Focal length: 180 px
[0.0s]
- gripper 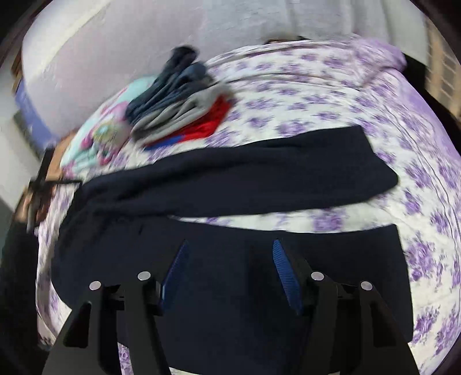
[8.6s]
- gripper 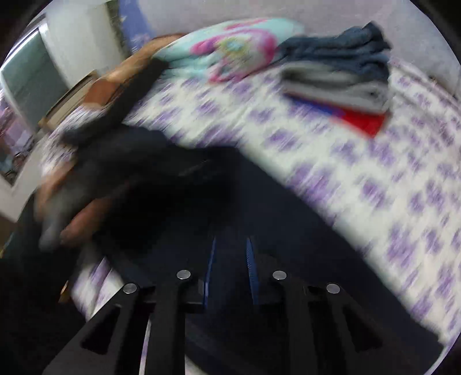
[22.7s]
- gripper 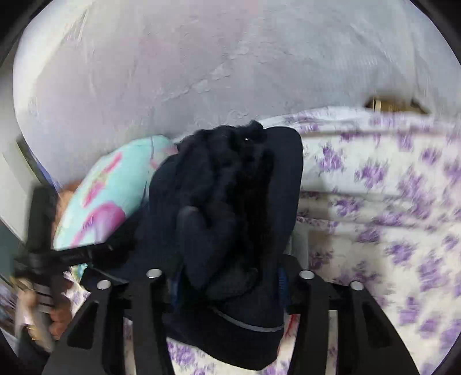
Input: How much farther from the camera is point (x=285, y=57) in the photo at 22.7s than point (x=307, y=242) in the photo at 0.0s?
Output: 0.029 m
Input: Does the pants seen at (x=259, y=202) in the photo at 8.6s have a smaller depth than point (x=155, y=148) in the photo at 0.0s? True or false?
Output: True
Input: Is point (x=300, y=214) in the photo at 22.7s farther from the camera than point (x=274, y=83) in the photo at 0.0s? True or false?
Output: False
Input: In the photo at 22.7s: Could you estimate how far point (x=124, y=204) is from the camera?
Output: Approximately 0.342 m
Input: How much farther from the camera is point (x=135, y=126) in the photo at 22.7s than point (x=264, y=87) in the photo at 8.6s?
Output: 0.088 m
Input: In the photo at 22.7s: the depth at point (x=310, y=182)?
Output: Approximately 0.279 m
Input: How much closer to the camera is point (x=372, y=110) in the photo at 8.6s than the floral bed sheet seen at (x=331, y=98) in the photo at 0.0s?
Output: 0.156 m
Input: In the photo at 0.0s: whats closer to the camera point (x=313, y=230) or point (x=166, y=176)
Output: Point (x=313, y=230)
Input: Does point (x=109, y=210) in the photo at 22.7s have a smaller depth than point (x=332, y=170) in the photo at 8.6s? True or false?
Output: False
